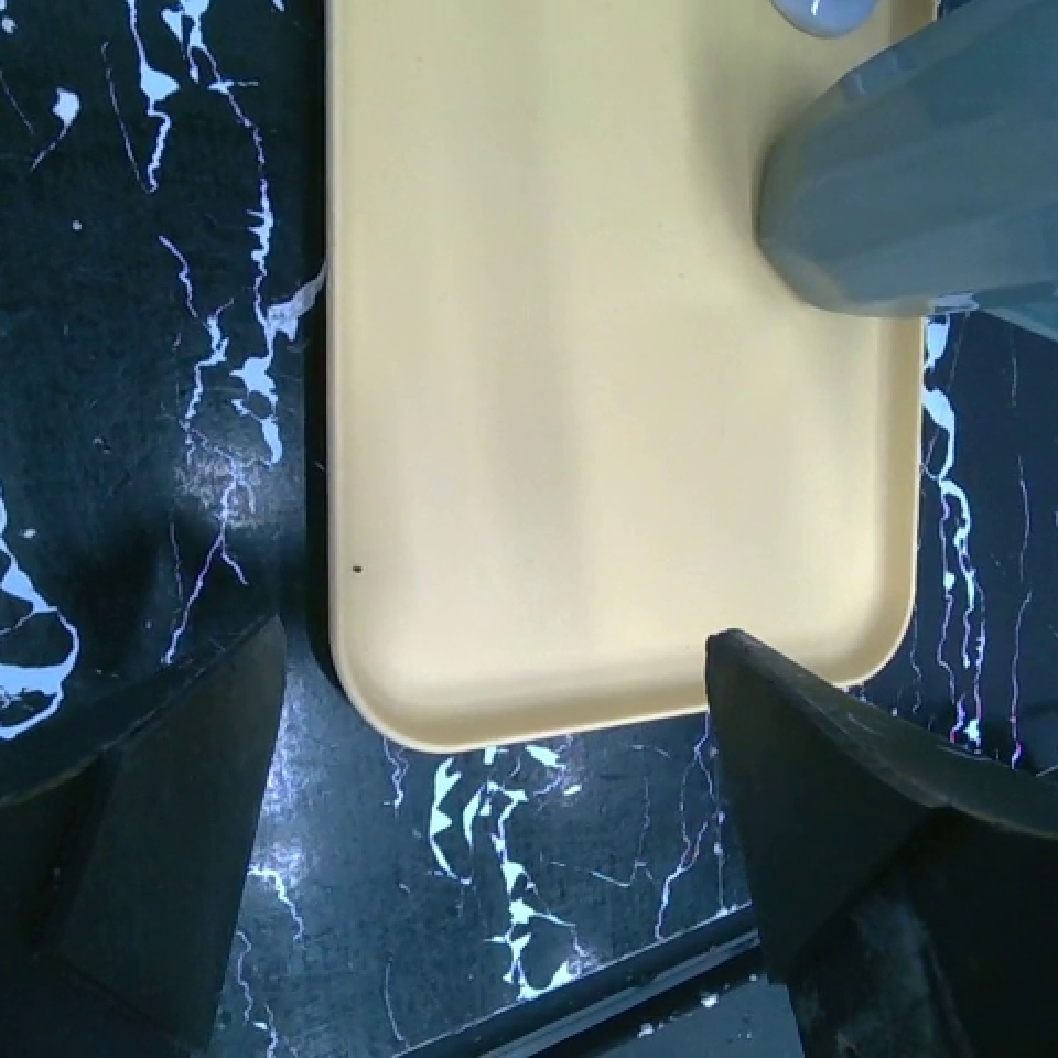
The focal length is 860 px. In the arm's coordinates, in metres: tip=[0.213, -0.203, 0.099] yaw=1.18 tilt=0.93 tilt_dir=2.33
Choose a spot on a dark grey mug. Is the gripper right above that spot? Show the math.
Dark grey mug: at (1008, 166)
Going straight down, the gripper lands at: (350, 597)
Offset right in the image ≈ 0.135 m
Offset up in the image ≈ 0.108 m
Image right, in the arm's axes = (cos(yaw), sin(yaw)) = (cos(1.18), sin(1.18)) = (0.381, 0.925)
Image up, in the arm's axes = (-sin(yaw), cos(yaw)) = (-0.925, 0.381)
Move = offset right × image right + offset up × image up = 0.135 × (0.381, 0.925) + 0.108 × (-0.925, 0.381) = (-0.048, 0.166) m
Target = tip + move = (0.213, -0.203) + (-0.048, 0.166) = (0.165, -0.037) m
Distance to move = √((-0.048)² + 0.166²) = 0.173 m
Lined up (within 0.02 m)? 0.173 ≥ 0.02, so no
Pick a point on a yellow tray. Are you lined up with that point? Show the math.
Yellow tray: at (611, 452)
Going straight down, the gripper lands at: (350, 597)
Offset right in the image ≈ 0.085 m
Offset up in the image ≈ 0.040 m
Image right, in the arm's axes = (cos(yaw), sin(yaw)) = (cos(1.18), sin(1.18)) = (0.381, 0.925)
Image up, in the arm's axes = (-sin(yaw), cos(yaw)) = (-0.925, 0.381)
Move = offset right × image right + offset up × image up = 0.085 × (0.381, 0.925) + 0.040 × (-0.925, 0.381) = (-0.005, 0.094) m
Target = tip + move = (0.213, -0.203) + (-0.005, 0.094) = (0.208, -0.109) m
Distance to move = √((-0.005)² + 0.094²) = 0.094 m
Lined up (within 0.02 m)? 0.094 ≥ 0.02, so no
